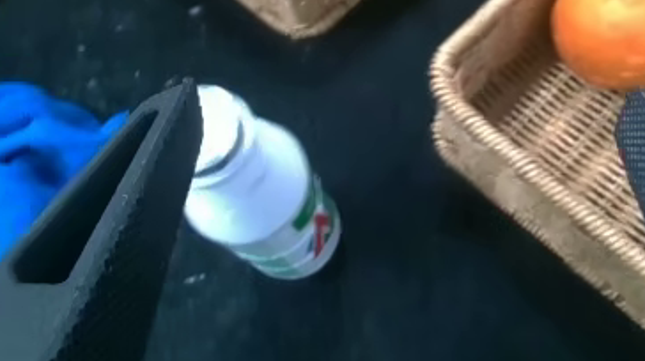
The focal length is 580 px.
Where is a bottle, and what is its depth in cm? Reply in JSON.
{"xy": [261, 202], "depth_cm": 20.8}
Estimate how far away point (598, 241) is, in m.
0.23
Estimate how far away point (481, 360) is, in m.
0.28
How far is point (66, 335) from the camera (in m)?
0.07
